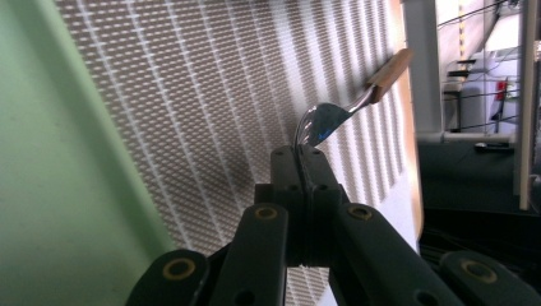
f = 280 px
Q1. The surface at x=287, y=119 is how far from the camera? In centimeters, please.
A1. 12.2

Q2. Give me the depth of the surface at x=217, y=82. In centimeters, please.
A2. 10.0

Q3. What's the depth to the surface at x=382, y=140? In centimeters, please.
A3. 21.6

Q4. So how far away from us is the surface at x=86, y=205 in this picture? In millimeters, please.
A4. 71

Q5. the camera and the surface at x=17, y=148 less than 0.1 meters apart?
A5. yes

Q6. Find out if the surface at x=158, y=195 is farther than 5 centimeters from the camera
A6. yes

